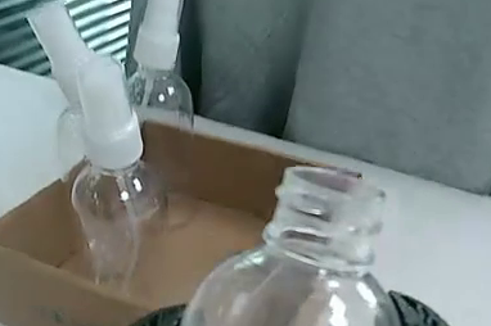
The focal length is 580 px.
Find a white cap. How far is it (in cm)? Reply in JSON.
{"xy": [156, 42], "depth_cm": 30.2}
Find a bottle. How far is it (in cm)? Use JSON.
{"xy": [116, 193], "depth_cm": 24.0}
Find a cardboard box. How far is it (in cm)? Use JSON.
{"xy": [41, 291], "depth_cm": 26.1}
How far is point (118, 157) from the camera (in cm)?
22.8
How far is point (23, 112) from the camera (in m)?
0.492
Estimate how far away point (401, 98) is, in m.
0.418
